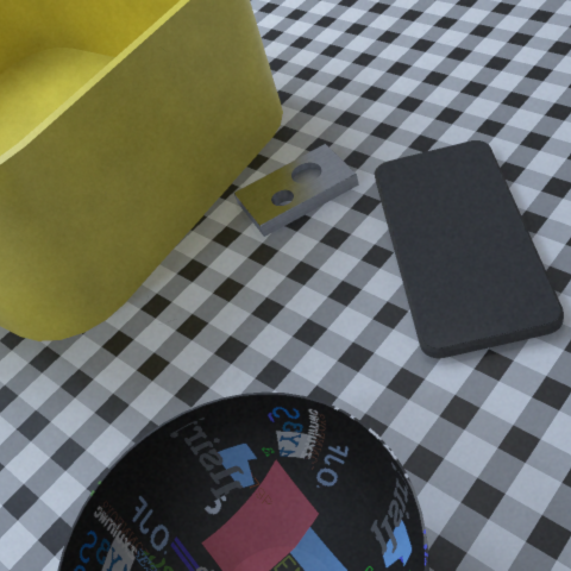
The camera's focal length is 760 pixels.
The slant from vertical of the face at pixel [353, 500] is 42 degrees.
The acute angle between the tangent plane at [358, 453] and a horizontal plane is 69 degrees.
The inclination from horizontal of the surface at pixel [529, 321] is 1 degree.
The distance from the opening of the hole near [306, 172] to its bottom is 5 millimetres.
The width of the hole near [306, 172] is 20 millimetres.
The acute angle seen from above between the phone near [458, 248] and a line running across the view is 84 degrees.
